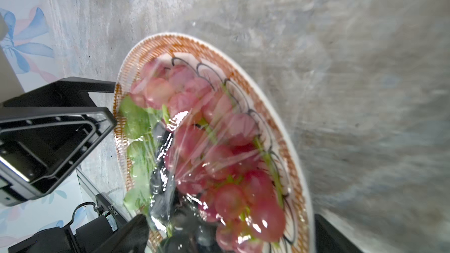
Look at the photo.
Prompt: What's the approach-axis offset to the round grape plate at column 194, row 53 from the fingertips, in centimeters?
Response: 4.6

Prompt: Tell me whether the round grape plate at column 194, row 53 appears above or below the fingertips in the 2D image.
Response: above

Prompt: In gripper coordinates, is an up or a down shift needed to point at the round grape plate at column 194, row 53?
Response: up

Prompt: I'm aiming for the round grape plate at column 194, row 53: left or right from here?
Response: left

